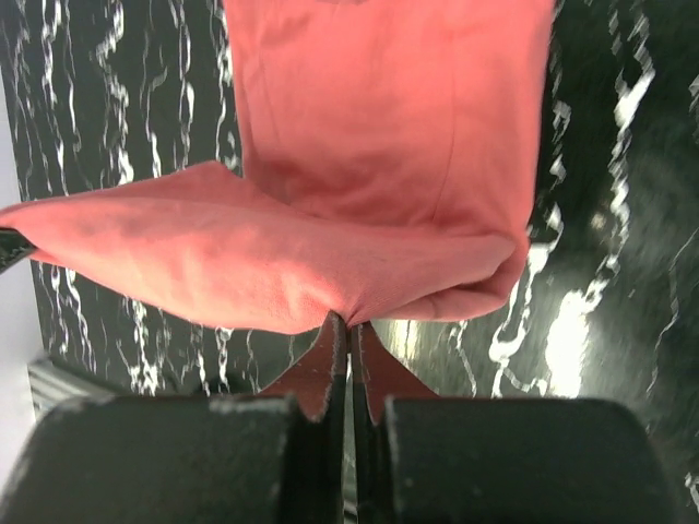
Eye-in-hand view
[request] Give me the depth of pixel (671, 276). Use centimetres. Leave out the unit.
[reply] 26.4
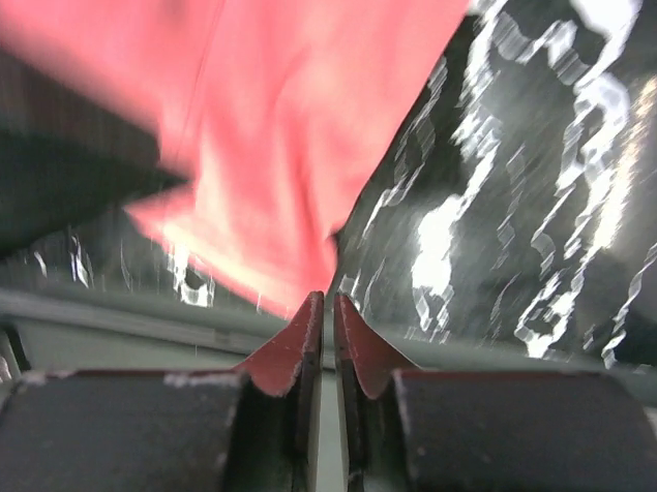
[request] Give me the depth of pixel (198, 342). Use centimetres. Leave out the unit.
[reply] 28.5
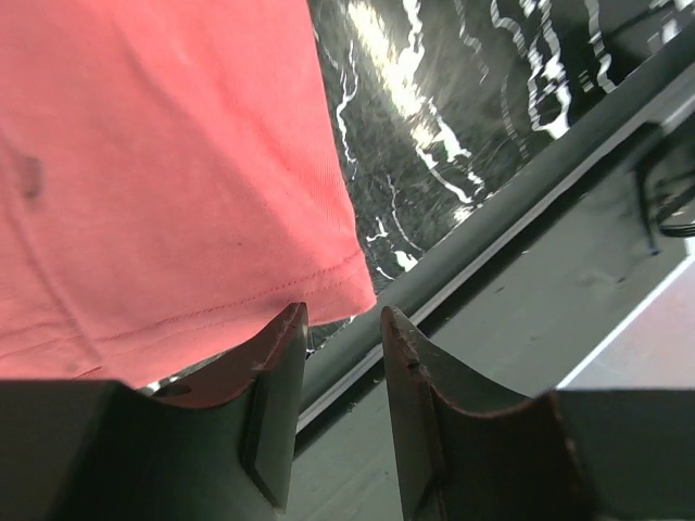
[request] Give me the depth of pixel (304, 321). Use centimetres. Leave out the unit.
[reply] 14.9
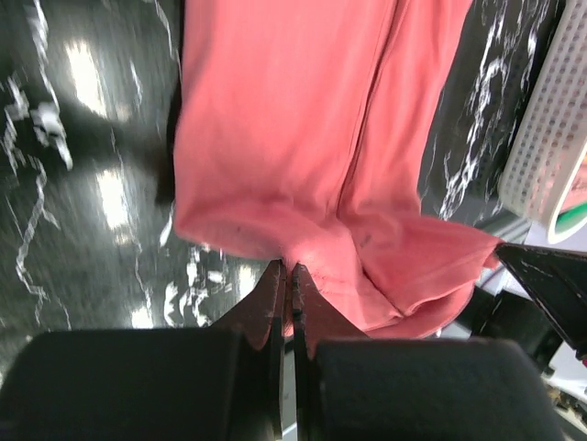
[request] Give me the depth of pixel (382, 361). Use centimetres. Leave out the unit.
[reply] 3.3
